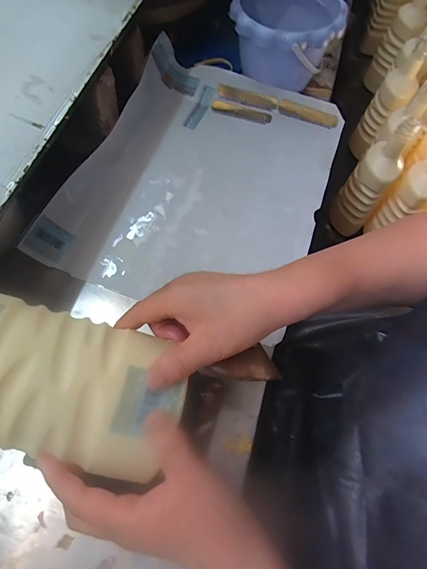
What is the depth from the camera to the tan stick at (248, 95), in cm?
53.7
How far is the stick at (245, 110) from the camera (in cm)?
55.7
